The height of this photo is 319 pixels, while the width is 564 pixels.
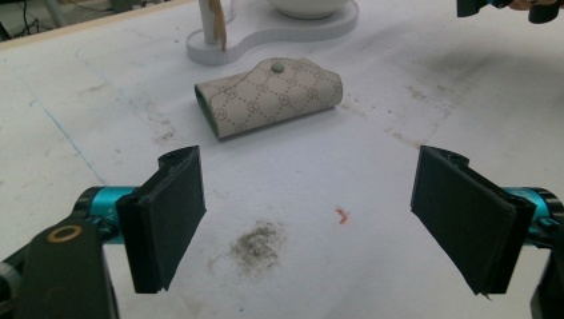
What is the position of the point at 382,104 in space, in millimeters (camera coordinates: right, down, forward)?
(89, -49, 256)

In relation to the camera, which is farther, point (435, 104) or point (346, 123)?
point (435, 104)

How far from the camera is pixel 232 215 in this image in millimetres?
171

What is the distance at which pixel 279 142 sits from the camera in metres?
0.217

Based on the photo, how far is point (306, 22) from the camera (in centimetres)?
34.0

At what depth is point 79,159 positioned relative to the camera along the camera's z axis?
19.5cm

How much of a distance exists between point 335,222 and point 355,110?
4.55 inches

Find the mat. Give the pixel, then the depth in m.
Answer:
(258, 243), 0.159 m

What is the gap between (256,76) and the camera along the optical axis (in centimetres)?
21.9

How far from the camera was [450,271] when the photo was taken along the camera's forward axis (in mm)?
154

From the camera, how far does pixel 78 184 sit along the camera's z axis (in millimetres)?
181

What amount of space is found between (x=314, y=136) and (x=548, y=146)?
0.188m

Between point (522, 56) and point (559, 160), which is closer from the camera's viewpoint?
point (559, 160)

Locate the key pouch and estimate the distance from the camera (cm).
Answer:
(270, 95), 21.2 cm

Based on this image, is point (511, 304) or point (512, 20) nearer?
point (511, 304)

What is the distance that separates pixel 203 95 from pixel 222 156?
0.049 m

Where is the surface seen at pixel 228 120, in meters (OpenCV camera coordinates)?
(-0.037, -0.027, 0.201)

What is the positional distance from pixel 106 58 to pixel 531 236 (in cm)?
34.9

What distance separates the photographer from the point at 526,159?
0.217 meters
